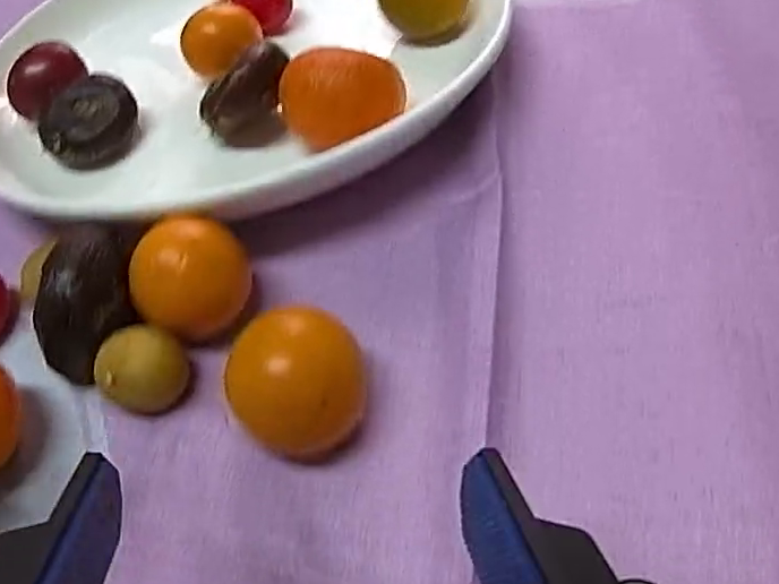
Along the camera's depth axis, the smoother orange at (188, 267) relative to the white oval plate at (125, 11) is closer.
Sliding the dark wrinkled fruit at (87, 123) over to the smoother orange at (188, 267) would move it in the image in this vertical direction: down.
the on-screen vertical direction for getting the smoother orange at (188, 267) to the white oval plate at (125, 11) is up
